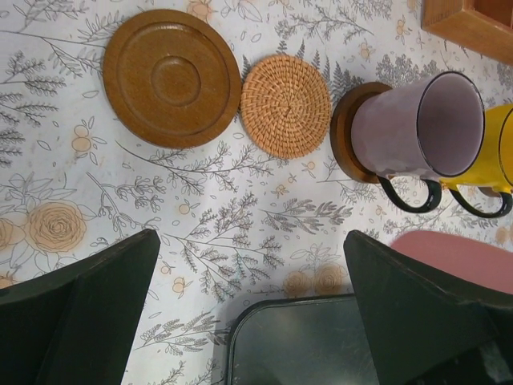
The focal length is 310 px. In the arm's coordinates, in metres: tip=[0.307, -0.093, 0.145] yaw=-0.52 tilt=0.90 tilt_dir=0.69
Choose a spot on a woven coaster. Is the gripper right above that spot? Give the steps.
Woven coaster: pixel (285, 104)
Where the gripper would land: (189, 210)
Gap right in the picture ≈ 0.089 m
Gap up in the picture ≈ 0.098 m
Picture right, in the arm's axes = (cos(yaw), sin(yaw)) = (cos(-0.52), sin(-0.52)) = (0.868, -0.497)
Picture up, in the arm's axes = (-sin(yaw), cos(yaw)) = (0.497, 0.868)
Move = gap right × picture right + gap up × picture up = 0.089 × (0.868, -0.497) + 0.098 × (0.497, 0.868) = (0.126, 0.041) m
Goal = tip + move = (0.307, -0.093) + (0.126, 0.041) = (0.433, -0.052) m
Distance to move = √(0.126² + 0.041²) = 0.133 m
Lined up (within 0.02 m)? 0.133 ≥ 0.02, so no
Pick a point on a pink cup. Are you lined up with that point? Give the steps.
Pink cup: pixel (418, 144)
Where the gripper would land: (189, 210)
Gap right in the picture ≈ 0.161 m
Gap up in the picture ≈ 0.055 m
Picture right, in the arm's axes = (cos(yaw), sin(yaw)) = (cos(-0.52), sin(-0.52)) = (0.868, -0.497)
Picture up, in the arm's axes = (-sin(yaw), cos(yaw)) = (0.497, 0.868)
Move = gap right × picture right + gap up × picture up = 0.161 × (0.868, -0.497) + 0.055 × (0.497, 0.868) = (0.167, -0.032) m
Goal = tip + move = (0.307, -0.093) + (0.167, -0.032) = (0.474, -0.125) m
Distance to move = √(0.167² + (-0.032)²) = 0.170 m
Lined up (within 0.02 m)? 0.170 ≥ 0.02, so no
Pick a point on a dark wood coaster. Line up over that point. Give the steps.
Dark wood coaster: pixel (171, 78)
Where the gripper would land: (189, 210)
Gap right in the picture ≈ -0.016 m
Gap up in the picture ≈ 0.109 m
Picture right, in the arm's axes = (cos(yaw), sin(yaw)) = (cos(-0.52), sin(-0.52)) = (0.868, -0.497)
Picture up, in the arm's axes = (-sin(yaw), cos(yaw)) = (0.497, 0.868)
Move = gap right × picture right + gap up × picture up = -0.016 × (0.868, -0.497) + 0.109 × (0.497, 0.868) = (0.040, 0.103) m
Goal = tip + move = (0.307, -0.093) + (0.040, 0.103) = (0.347, 0.010) m
Distance to move = √(0.040² + 0.103²) = 0.110 m
Lined up before moving (within 0.02 m)? 0.110 ≥ 0.02, so no
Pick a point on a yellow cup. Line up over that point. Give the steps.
Yellow cup: pixel (490, 172)
Where the gripper would land: (189, 210)
Gap right in the picture ≈ 0.282 m
Gap up in the picture ≈ 0.036 m
Picture right, in the arm's axes = (cos(yaw), sin(yaw)) = (cos(-0.52), sin(-0.52)) = (0.868, -0.497)
Picture up, in the arm's axes = (-sin(yaw), cos(yaw)) = (0.497, 0.868)
Move = gap right × picture right + gap up × picture up = 0.282 × (0.868, -0.497) + 0.036 × (0.497, 0.868) = (0.263, -0.109) m
Goal = tip + move = (0.307, -0.093) + (0.263, -0.109) = (0.570, -0.202) m
Distance to move = √(0.263² + (-0.109)²) = 0.285 m
Lined up before moving (within 0.02 m)? 0.285 ≥ 0.02, so no
